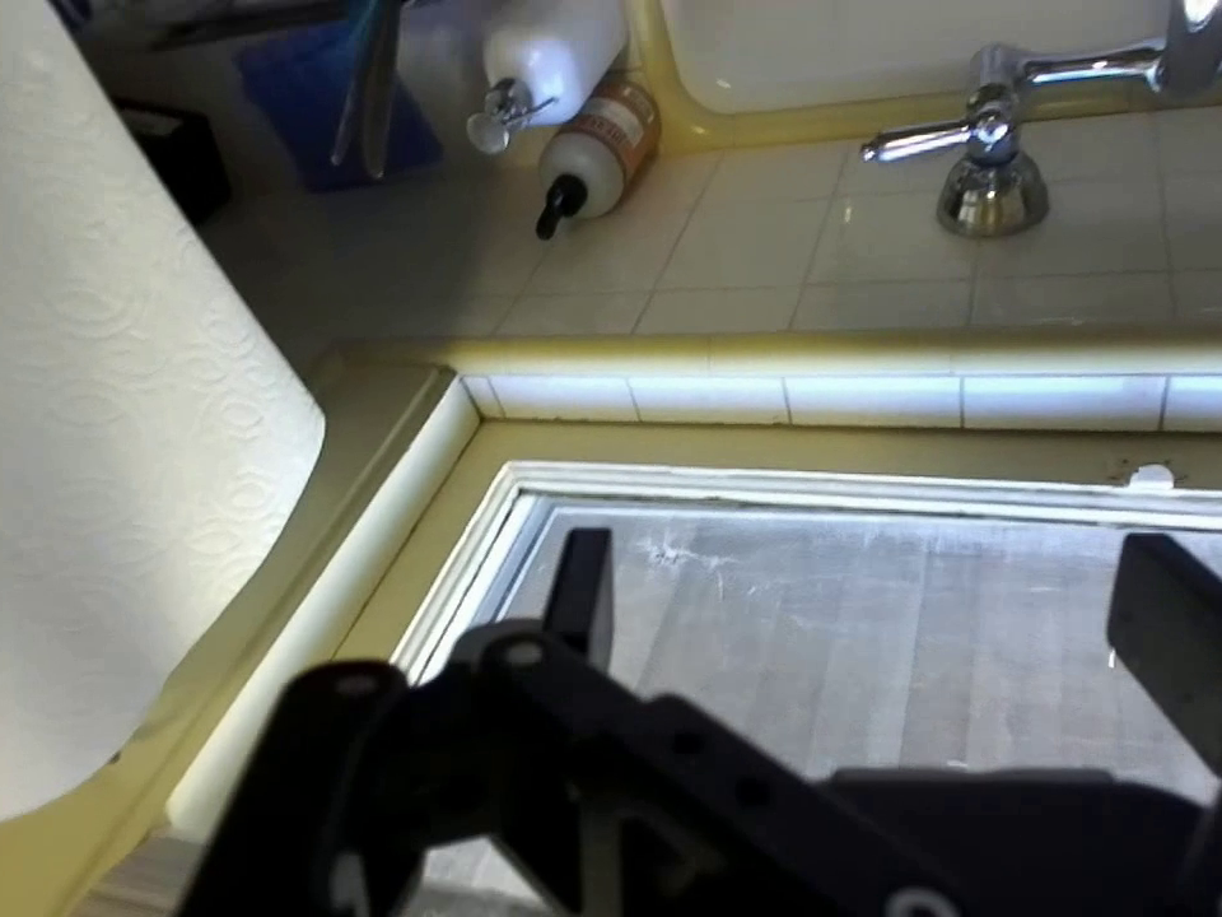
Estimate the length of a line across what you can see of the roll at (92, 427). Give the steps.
Actual span ≈ 27.4 cm
Edge pixels: (92, 77), (92, 774)
Span in pixels = 774 - 77 = 697 px
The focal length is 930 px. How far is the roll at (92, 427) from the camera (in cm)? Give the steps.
Distance from the camera = focal length × actual span / span in pixels = 930 × 27.4 / 697 = 36.6 cm
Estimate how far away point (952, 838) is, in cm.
8.8
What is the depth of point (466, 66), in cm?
79.4
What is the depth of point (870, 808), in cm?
9.0
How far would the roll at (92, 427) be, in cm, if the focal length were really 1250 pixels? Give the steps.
Distance from the camera = focal length × actual span / span in pixels = 1250 × 27.4 / 697 = 49.1 cm
